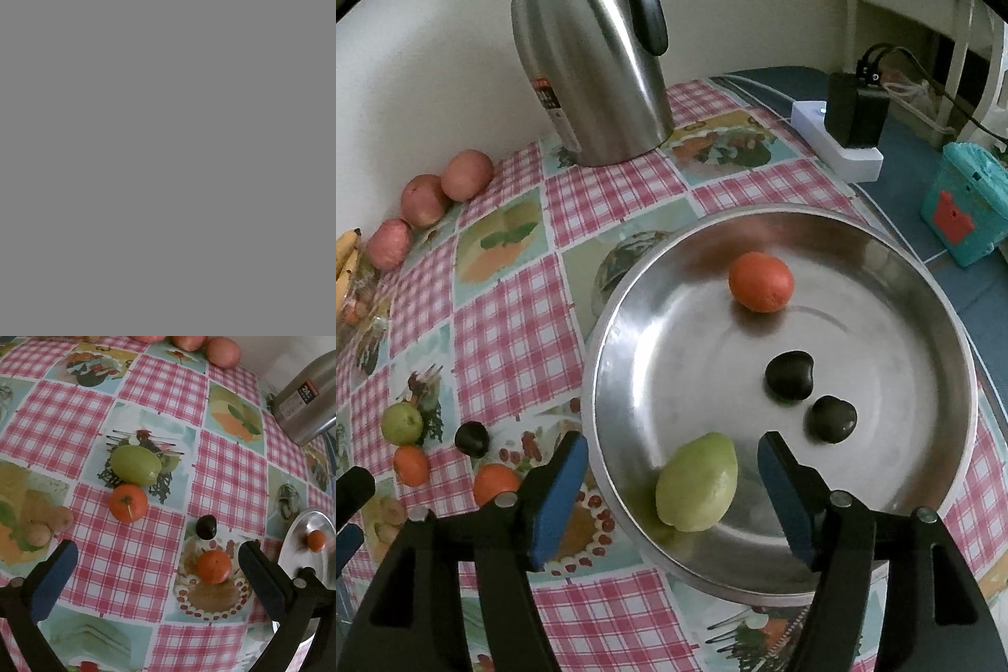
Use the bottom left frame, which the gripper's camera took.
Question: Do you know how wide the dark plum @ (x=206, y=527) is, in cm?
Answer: about 2.3 cm

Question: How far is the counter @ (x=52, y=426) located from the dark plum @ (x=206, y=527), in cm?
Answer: about 21.1 cm

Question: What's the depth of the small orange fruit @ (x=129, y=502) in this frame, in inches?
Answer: about 6.6 in

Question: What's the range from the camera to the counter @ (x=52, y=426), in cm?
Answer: about 20.3 cm

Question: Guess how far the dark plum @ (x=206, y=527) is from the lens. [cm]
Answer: about 19.2 cm

